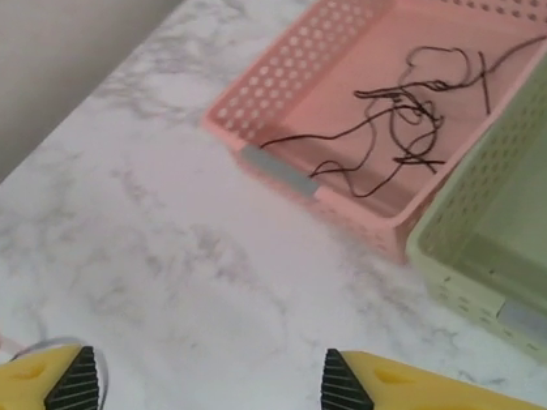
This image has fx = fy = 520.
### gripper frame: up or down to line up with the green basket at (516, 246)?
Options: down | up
down

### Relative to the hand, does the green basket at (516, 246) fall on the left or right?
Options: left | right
right

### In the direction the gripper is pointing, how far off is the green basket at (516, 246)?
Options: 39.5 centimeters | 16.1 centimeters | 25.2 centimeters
25.2 centimeters

